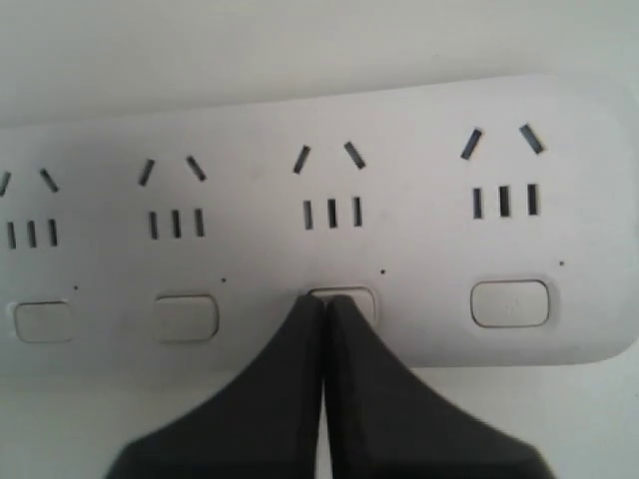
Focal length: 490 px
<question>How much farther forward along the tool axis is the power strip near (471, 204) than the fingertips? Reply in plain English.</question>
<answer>The along-axis distance from the fingertips to the power strip near (471, 204) works out to 1.2 centimeters.</answer>
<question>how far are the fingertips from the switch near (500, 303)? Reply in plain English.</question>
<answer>The distance from the fingertips to the switch near (500, 303) is 4.4 centimeters.</answer>
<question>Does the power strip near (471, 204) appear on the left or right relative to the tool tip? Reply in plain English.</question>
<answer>The lateral correction needed for the power strip near (471, 204) is to the right.</answer>
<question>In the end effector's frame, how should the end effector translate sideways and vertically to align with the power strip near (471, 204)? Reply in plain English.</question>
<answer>The alignment correction needed for the power strip near (471, 204) in gripper coordinates is 3.5 centimeters to the right and 3.5 centimeters up.</answer>
